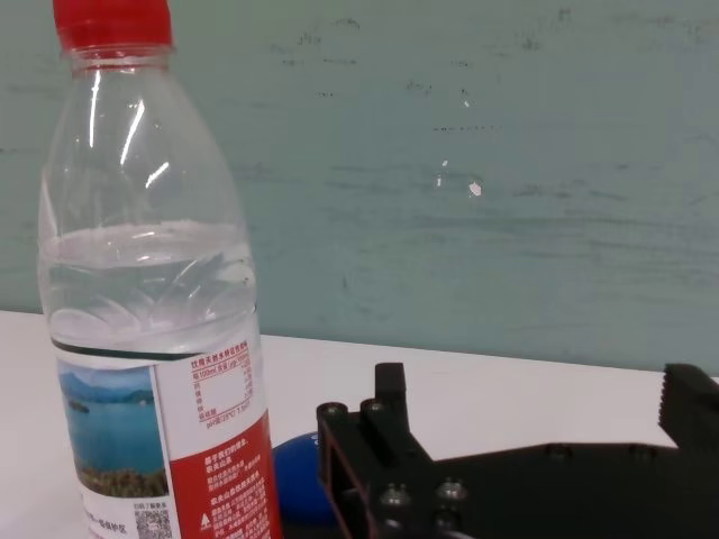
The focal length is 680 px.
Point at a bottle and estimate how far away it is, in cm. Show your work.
Pixel: (157, 336)
Edges: (38, 282), (251, 260)
Size in pixels = √((251 − 38)² + (282 − 260)²) = 214 px
True size ≈ 6.3 cm
Depth = focal length × true size / size in pixels = 680 × 6.3 / 214 = 20.0 cm
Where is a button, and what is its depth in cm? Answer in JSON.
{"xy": [300, 477], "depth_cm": 28.6}
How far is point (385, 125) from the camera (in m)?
0.487
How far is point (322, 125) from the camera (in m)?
0.505
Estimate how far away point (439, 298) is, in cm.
50.9
